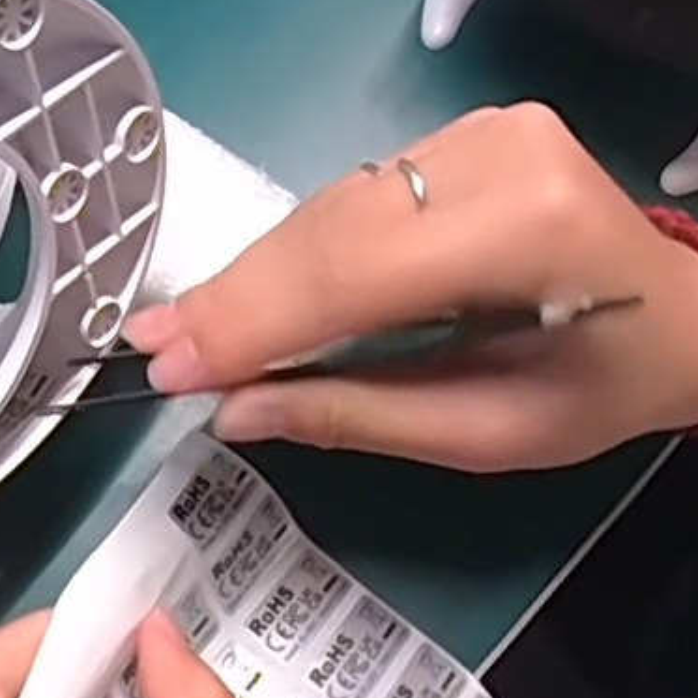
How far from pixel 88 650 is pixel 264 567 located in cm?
5.9

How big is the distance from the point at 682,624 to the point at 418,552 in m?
0.248

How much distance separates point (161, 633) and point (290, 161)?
157 millimetres

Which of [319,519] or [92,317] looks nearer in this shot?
[92,317]

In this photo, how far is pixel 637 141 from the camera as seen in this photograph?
331 millimetres

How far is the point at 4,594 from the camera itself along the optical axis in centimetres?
26.7

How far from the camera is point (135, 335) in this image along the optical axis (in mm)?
225

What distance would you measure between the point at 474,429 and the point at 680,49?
0.130 m

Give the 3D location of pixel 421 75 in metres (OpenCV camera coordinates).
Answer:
(0.022, -0.087, 0.335)

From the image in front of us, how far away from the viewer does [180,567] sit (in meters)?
0.244

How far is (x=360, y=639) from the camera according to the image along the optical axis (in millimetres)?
269

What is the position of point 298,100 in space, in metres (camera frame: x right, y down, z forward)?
(-0.017, -0.079, 0.331)

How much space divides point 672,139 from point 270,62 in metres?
0.126

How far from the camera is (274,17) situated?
33.6 centimetres

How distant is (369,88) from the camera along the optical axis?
0.333 m

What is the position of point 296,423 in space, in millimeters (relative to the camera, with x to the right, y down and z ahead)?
(-12, 16, 218)

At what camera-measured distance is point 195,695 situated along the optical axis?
21.9cm

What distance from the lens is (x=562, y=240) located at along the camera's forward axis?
20.0 centimetres

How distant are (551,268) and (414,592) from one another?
0.116m
